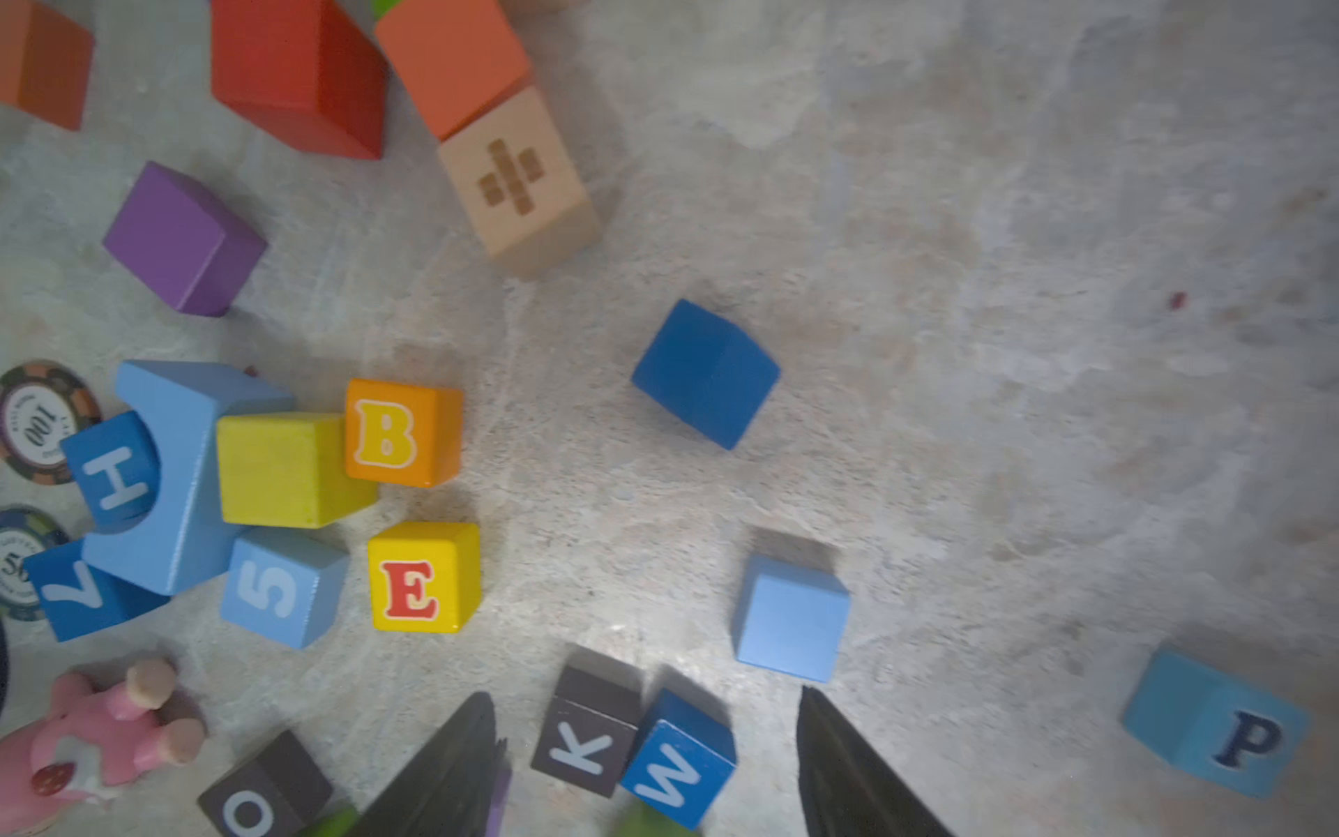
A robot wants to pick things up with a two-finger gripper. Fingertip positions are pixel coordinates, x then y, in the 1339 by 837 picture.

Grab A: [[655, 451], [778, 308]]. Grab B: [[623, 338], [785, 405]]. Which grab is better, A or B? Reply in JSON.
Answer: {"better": "A", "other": "slips"}

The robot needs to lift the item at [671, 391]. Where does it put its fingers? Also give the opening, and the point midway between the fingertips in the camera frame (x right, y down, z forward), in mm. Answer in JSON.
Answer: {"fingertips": [[661, 448], [757, 295]], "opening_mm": 52, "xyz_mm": [16, -17, 143]}

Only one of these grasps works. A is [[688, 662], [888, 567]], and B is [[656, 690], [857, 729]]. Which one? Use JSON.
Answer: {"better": "A", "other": "misses"}

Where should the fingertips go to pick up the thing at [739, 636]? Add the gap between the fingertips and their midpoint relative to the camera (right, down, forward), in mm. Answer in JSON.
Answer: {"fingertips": [[705, 589], [864, 628]], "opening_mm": 53, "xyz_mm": [43, 53, 153]}

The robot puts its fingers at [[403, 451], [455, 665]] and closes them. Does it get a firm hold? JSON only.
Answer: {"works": false, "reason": "blocked"}

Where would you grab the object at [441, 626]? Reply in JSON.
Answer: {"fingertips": [[365, 578], [506, 550]]}

